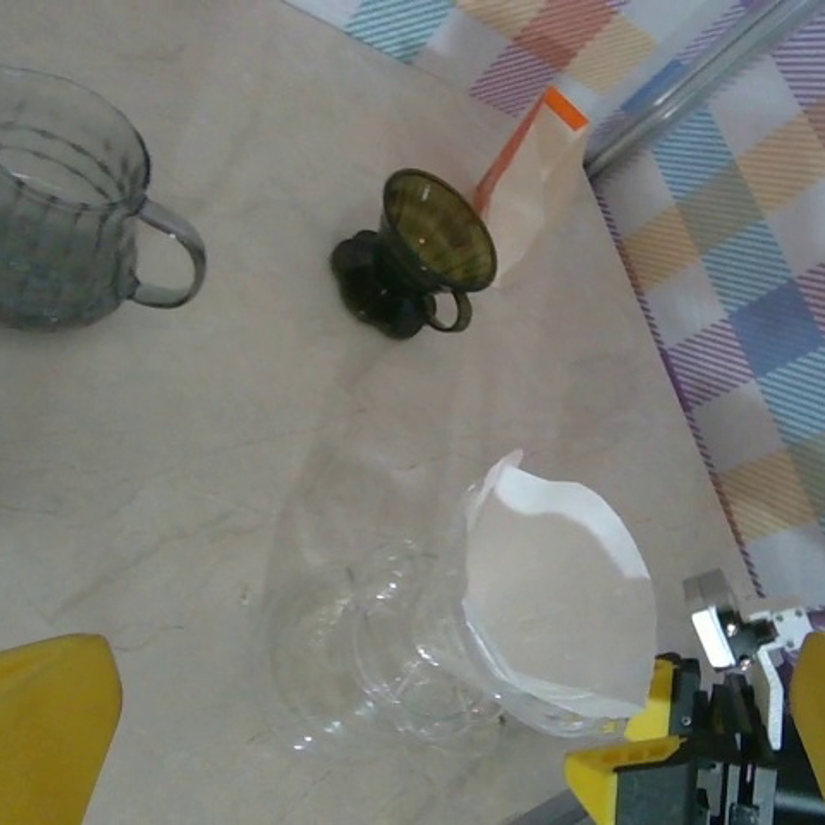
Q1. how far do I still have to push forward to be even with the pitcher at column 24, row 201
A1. Depth-wise, along the approach, the pitcher at column 24, row 201 lies in front of the fingers by 23.3 centimetres.

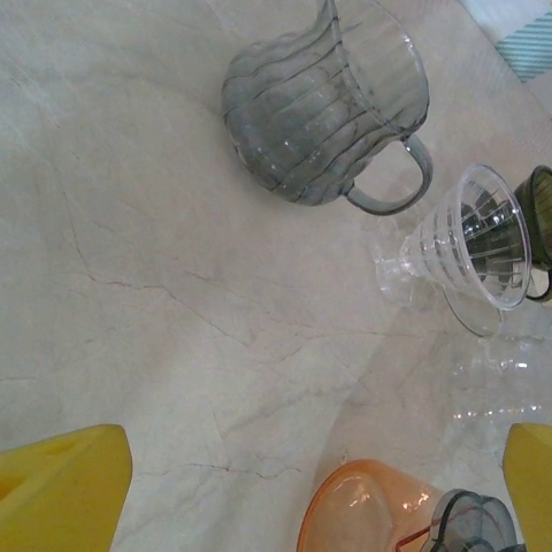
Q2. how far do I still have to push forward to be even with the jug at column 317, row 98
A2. Depth-wise, along the approach, the jug at column 317, row 98 lies in front of the fingers by 18.5 centimetres.

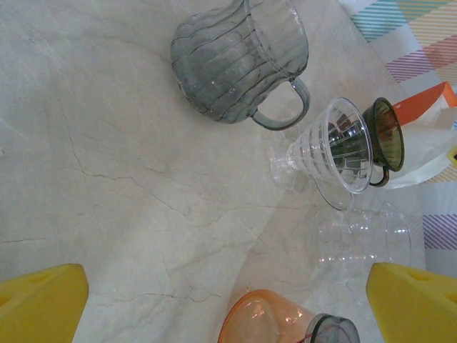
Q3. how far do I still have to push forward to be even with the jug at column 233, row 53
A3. Depth-wise, along the approach, the jug at column 233, row 53 lies in front of the fingers by 16.9 centimetres.

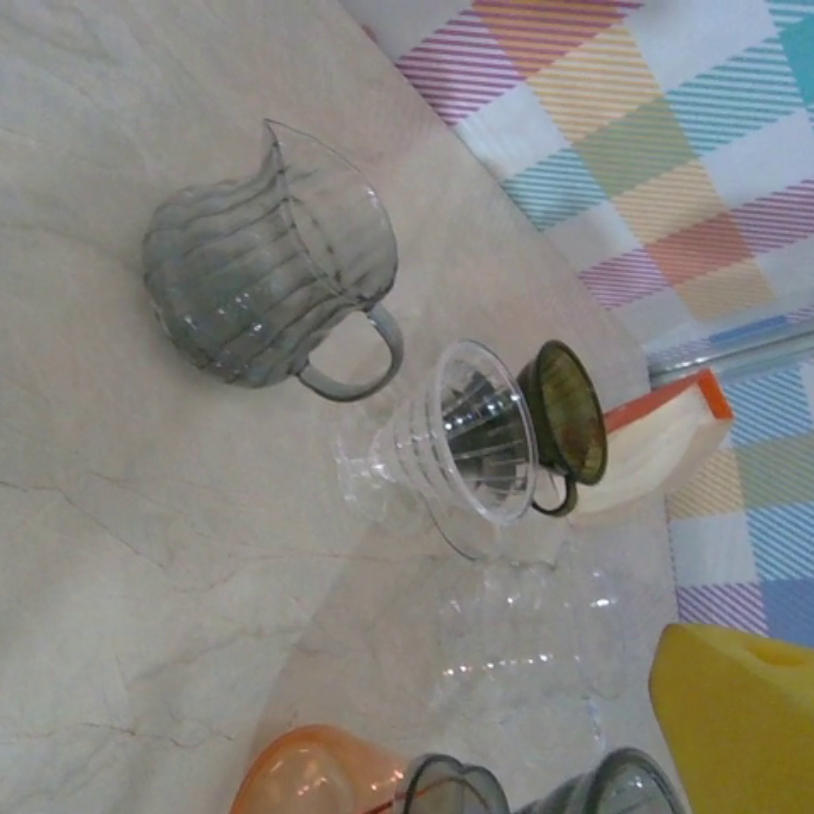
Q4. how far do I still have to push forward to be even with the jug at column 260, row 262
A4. Depth-wise, along the approach, the jug at column 260, row 262 lies in front of the fingers by 21.9 centimetres.

